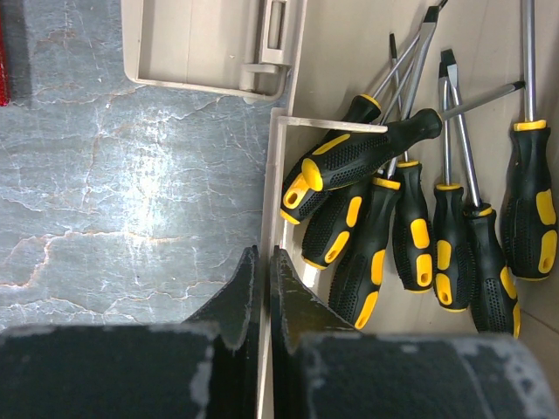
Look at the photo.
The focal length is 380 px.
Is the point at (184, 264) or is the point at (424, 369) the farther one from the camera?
the point at (184, 264)
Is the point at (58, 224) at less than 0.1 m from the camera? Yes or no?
no
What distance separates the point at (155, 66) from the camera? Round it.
0.21 m
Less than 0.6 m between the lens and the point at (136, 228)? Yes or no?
yes
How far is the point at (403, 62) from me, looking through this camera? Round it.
0.22 m
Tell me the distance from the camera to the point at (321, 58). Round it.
0.22 m
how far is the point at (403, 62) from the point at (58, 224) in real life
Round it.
0.23 m
